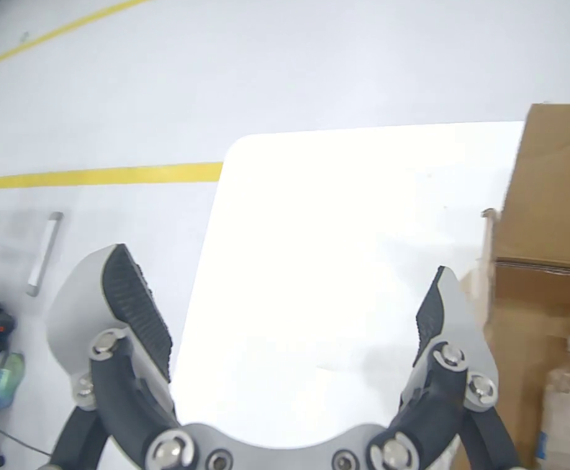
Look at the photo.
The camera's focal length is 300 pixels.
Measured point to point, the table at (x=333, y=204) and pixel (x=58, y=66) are 2.851 m apart.
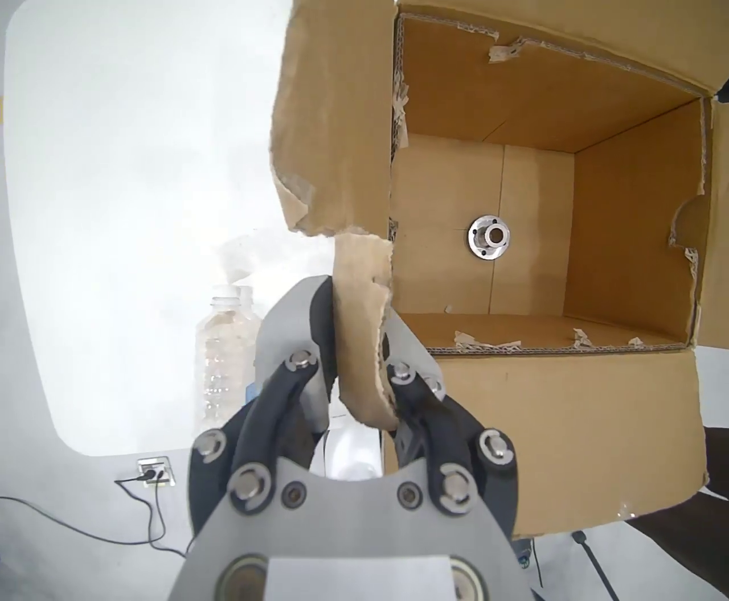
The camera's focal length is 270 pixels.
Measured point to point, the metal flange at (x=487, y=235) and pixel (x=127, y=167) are 0.421 m apart.
